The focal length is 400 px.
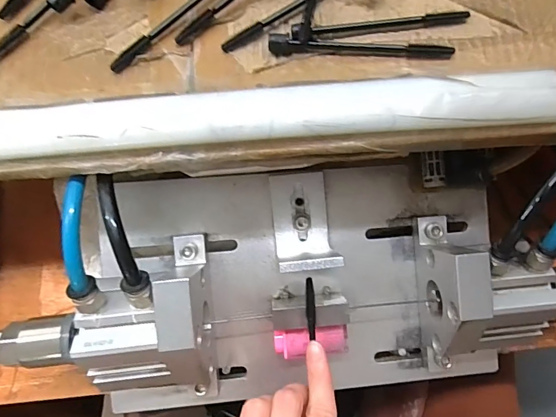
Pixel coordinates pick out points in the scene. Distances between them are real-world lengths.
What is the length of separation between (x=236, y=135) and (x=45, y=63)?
119 millimetres

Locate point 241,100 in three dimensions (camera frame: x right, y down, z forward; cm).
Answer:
(-1.8, -5.3, 20.2)

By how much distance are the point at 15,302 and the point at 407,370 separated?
0.303m

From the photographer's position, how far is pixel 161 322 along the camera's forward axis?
0.718 ft

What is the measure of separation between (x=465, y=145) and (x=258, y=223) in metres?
0.144

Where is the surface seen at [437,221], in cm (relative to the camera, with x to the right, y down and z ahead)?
(11.1, 0.9, 27.5)

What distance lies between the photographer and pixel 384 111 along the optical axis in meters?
0.196

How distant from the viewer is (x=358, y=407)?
1.655 ft

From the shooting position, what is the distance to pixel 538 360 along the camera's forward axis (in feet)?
2.167

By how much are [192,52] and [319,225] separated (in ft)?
0.445

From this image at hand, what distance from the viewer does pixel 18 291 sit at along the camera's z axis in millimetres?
334

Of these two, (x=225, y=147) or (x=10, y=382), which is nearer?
(x=225, y=147)

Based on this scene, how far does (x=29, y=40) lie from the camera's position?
235mm

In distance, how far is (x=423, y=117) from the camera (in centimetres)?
19.7

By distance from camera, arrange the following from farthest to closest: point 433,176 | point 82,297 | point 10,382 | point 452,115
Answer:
point 10,382 > point 433,176 > point 82,297 > point 452,115

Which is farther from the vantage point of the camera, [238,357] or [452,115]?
[238,357]

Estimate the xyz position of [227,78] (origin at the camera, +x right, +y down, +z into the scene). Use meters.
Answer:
(-0.027, -0.070, 0.219)

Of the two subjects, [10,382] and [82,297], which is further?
[10,382]

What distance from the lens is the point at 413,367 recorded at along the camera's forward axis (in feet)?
0.941

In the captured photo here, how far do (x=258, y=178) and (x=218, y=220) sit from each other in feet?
0.137

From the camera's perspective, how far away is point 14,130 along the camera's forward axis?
0.680 ft

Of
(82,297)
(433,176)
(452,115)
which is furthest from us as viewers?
(433,176)

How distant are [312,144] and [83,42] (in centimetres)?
14.2
